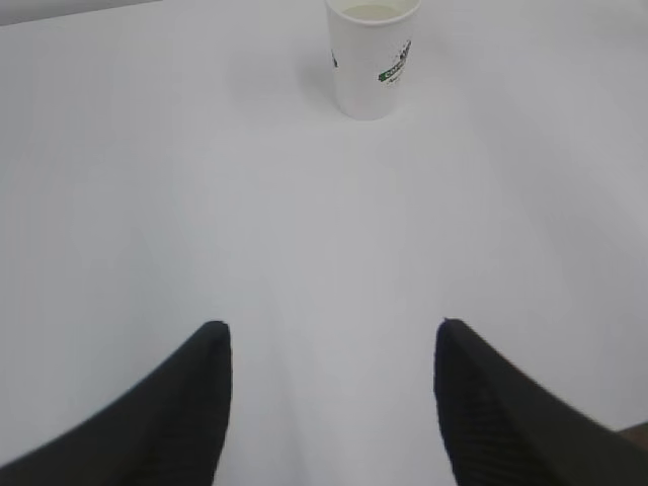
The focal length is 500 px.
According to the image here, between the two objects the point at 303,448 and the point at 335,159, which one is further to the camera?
the point at 335,159

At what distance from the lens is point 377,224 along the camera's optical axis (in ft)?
1.355

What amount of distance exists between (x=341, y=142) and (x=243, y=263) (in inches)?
6.04

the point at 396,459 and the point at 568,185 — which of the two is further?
the point at 568,185

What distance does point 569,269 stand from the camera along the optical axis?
0.384 metres

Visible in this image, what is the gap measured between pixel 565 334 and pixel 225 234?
0.269 metres

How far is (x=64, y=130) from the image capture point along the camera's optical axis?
486 millimetres

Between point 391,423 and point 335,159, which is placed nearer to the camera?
point 391,423

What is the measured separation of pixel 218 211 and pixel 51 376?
6.77 inches

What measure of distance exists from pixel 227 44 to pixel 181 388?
528 mm

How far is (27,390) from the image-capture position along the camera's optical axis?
346 mm

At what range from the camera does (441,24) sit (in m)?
0.562

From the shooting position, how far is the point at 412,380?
341 mm

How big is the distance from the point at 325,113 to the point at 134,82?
206mm

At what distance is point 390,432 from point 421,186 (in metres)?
0.206

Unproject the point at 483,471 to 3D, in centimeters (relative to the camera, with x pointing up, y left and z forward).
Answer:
(-4.2, -2.8, 8.7)

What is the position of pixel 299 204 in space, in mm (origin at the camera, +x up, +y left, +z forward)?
(19, 21, 428)

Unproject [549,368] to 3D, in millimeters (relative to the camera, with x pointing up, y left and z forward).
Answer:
(-96, -153, 342)

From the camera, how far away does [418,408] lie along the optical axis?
330 mm

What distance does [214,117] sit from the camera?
1.612ft

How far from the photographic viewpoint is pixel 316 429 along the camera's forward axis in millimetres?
325
